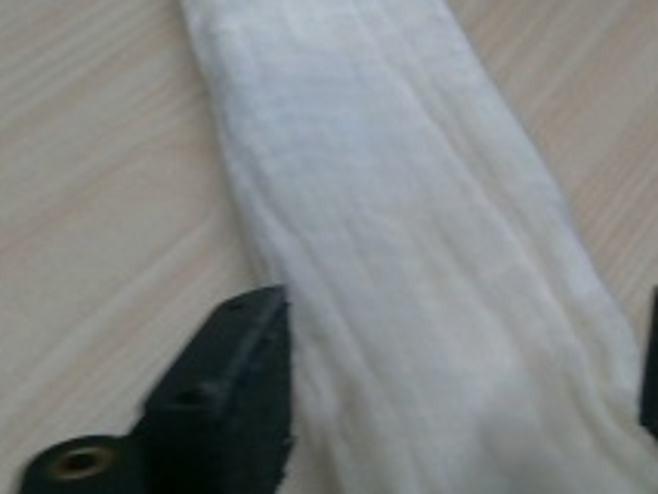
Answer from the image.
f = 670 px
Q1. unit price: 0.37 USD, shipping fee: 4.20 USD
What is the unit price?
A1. The unit price is 0.37 USD.

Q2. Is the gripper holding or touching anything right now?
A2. The gripper's jaws are open on either side of a white cloth, but it's not clear whether they are touching it.

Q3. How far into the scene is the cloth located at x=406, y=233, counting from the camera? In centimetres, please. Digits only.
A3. 15.2

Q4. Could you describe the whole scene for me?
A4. A long strip of folded, wrinkled white fabric runs from the top of the view down to the bottom right. It rests on a pale surface with a wood-grain pattern. Dark gripper parts show at the lower left and the right edge, and the image is a bit blurry.

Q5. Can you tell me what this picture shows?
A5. It is a slightly blurry close-up of a folded white cloth lying on a light wood-grain surface, with black gripper parts at the edges.

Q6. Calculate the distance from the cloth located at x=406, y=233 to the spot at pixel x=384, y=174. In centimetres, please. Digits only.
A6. 1.9

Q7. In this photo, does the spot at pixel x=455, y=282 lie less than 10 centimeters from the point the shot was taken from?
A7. No.

